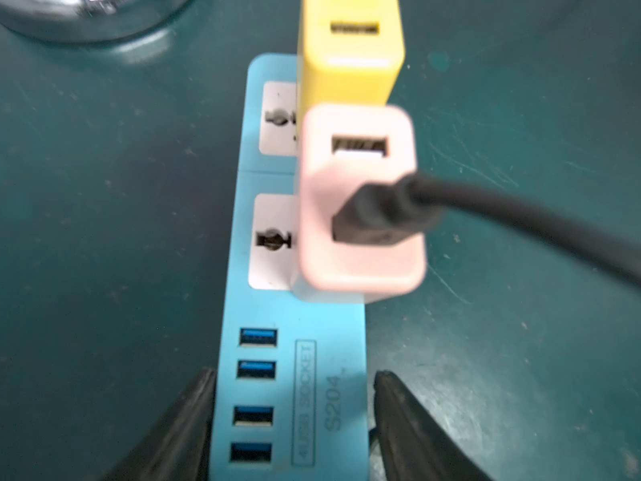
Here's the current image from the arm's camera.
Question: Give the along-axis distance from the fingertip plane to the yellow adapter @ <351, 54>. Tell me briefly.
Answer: Close to 0.012 meters.

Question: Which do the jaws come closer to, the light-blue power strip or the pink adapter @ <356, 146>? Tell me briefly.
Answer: the light-blue power strip

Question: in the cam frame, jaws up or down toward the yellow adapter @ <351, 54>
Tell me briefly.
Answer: Up from the camera's view.

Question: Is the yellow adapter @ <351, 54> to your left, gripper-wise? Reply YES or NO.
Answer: NO

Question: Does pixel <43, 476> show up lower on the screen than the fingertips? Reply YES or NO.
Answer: YES.

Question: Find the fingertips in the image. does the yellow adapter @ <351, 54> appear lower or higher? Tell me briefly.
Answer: In the image, the yellow adapter @ <351, 54> appears higher than the fingertips.

